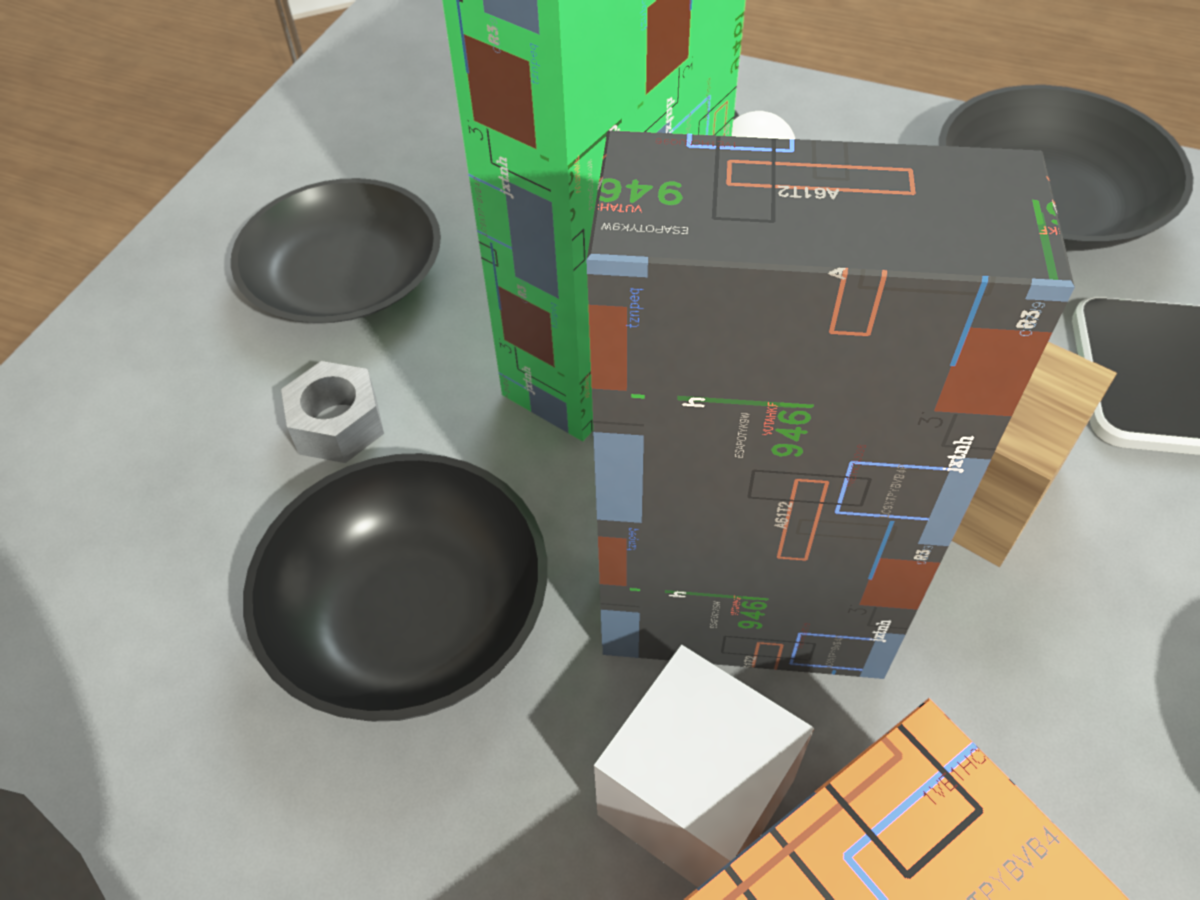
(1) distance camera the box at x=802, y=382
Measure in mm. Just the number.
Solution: 217
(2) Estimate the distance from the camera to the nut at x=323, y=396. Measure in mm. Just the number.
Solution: 391
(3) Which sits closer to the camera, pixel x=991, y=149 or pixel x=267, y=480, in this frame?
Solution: pixel x=991, y=149
